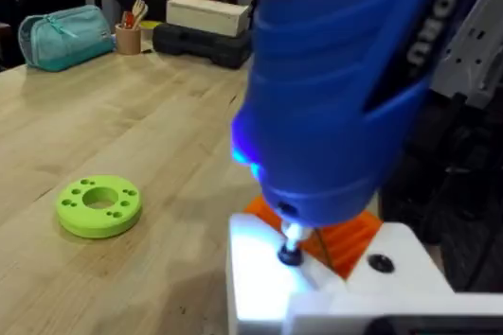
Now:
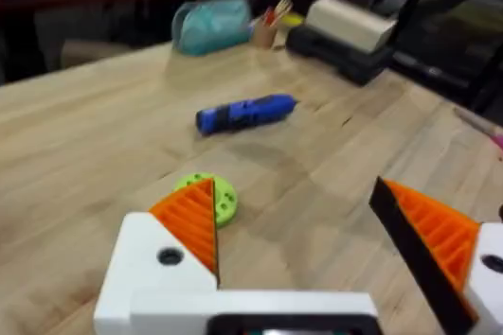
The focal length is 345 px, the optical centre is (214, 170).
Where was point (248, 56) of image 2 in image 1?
[117, 62]
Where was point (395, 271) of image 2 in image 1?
hidden
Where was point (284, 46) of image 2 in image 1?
[153, 50]
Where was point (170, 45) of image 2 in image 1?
[24, 68]
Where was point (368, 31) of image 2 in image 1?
[226, 16]
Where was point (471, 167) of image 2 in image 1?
hidden
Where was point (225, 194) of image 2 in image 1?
[124, 191]
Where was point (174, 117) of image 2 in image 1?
[44, 132]
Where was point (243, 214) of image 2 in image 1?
[153, 205]
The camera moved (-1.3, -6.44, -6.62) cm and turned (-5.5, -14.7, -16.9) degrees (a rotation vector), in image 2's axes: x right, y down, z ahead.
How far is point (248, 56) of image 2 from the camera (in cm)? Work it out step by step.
In image 1: (117, 62)
Lens distortion: small
Without the rotation = (117, 62) rotated by (5.5, 14.7, 16.9) degrees = (245, 17)
Parallax in y = 17 - 56 = -39 px
Pixels from centre = 17 - 170 = -153 px
Depth = (focal length × move down - pixels from centre × move ahead) / parallax = (345 × (-6.44) - (-153) × (-6.62)) / (-39) = (-2221.8 - 1012.86) / (-39) = -3234.66 / (-39) = 82.9 cm
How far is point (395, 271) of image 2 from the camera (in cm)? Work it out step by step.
In image 1: hidden, so can't triangulate
Depth by eye ≈ 46.8 cm
